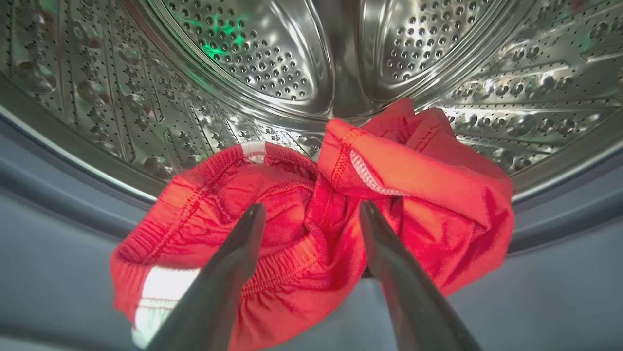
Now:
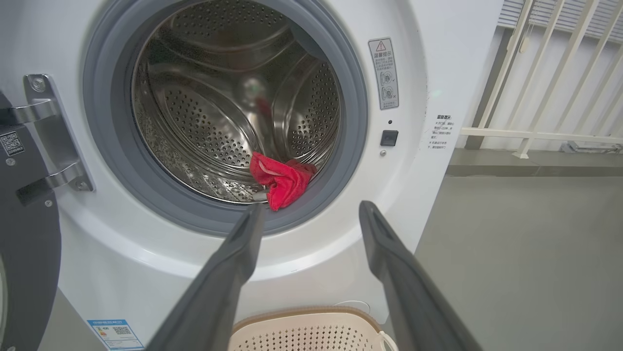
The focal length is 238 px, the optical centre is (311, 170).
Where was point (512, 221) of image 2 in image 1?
out of view
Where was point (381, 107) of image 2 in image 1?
out of view
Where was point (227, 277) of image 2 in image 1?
on the gripper
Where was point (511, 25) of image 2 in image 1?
out of view
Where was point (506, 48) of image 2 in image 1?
out of view
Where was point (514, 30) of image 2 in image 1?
out of view
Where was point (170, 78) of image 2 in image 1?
out of view
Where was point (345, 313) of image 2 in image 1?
out of view
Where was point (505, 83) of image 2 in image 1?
out of view
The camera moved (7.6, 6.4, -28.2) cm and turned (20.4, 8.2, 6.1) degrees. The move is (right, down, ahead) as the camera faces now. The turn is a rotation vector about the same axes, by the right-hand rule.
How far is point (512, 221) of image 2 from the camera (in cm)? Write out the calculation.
Same point in image 1: out of view, so can't triangulate
Estimated depth: about 89.1 cm
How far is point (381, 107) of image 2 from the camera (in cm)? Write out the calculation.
Same point in image 1: out of view, so can't triangulate
Estimated depth: about 29.5 cm
